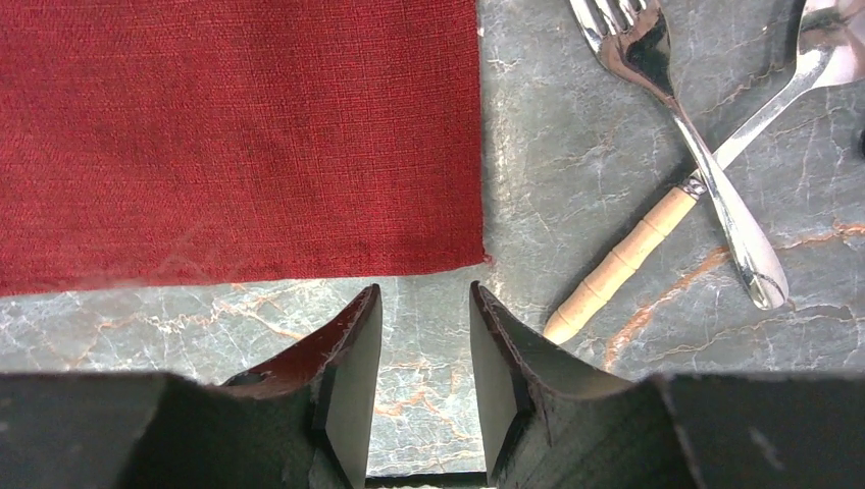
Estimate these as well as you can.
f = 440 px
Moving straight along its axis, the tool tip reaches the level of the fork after 0.058 m.
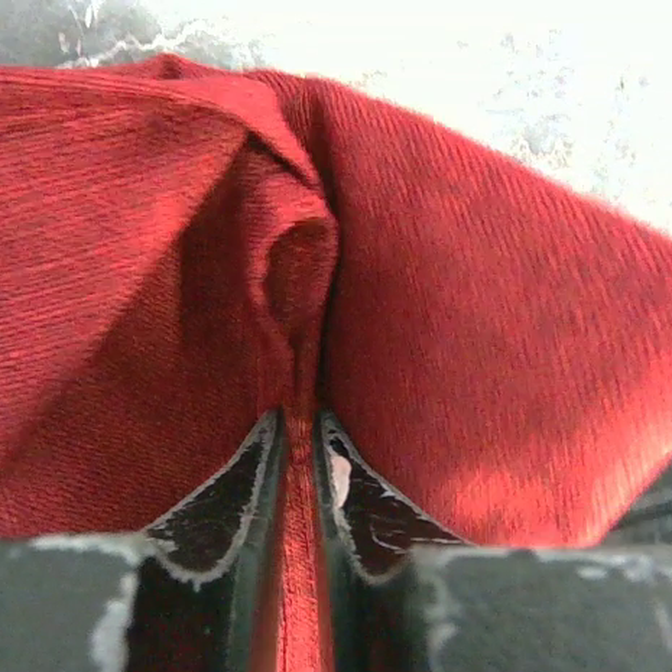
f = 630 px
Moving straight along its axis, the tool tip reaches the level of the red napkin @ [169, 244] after 0.008 m.
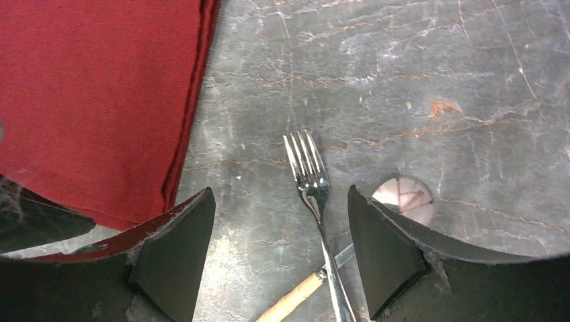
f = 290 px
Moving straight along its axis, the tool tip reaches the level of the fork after 0.049 m.
